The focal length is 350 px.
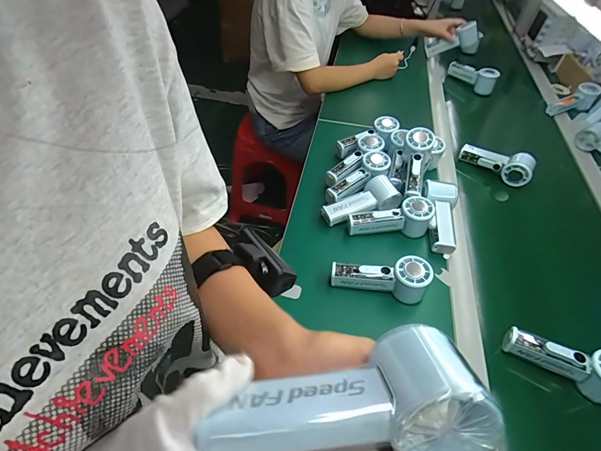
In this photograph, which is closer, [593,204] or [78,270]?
[78,270]

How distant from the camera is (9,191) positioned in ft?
0.514

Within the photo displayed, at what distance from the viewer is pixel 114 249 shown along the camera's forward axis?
0.184m

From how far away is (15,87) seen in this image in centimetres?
15.6

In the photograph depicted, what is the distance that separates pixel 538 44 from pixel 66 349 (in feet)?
4.717

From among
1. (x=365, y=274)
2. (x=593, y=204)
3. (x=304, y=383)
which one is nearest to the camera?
(x=304, y=383)

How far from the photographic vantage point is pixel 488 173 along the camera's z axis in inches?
31.92

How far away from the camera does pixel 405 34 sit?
1153 millimetres

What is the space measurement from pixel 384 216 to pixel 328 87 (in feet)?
2.094

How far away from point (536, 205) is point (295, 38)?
0.867 m

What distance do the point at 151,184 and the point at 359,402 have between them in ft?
0.550

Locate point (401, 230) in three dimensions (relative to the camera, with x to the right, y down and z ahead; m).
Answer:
(0.190, 0.009, 0.661)

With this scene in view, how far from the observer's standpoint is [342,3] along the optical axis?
1125 millimetres

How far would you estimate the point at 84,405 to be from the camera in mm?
173

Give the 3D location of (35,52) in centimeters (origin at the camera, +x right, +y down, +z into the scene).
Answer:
(-12.4, -8.1, 16.4)

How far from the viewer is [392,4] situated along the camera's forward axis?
126.6cm

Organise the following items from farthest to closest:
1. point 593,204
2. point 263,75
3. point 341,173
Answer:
1. point 263,75
2. point 593,204
3. point 341,173

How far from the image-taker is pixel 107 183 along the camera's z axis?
18.2 cm

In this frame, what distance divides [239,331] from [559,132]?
3.524 feet

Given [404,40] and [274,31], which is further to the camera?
[404,40]

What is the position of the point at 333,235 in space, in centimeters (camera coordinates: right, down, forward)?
(6.4, 1.9, 67.4)

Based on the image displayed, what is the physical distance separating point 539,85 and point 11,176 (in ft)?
4.488
